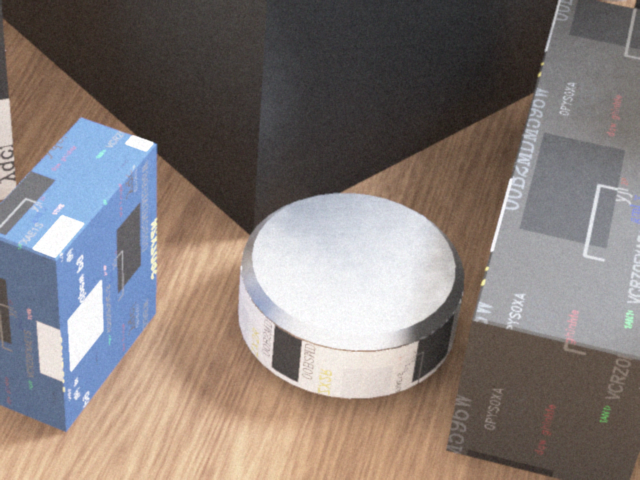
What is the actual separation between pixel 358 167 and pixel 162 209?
8.6 cm

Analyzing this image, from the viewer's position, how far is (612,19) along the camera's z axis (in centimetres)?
65.7

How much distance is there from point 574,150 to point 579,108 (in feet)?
0.088

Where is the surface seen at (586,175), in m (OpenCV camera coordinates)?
(0.099, -0.024, 0.580)

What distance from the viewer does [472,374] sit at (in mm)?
538

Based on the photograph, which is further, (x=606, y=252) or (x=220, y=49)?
(x=220, y=49)

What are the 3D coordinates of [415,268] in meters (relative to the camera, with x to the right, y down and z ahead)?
(0.036, 0.011, 0.588)

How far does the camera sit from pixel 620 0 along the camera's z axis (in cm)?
79.4

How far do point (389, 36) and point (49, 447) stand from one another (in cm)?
21.2

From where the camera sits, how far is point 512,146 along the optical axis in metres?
0.701

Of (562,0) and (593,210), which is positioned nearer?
(593,210)

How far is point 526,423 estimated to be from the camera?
54.7 cm

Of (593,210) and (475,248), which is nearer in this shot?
(593,210)

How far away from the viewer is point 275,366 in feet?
1.906

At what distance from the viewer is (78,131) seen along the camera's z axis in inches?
21.69

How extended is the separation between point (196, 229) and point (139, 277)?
7.2 cm

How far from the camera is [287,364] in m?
0.576
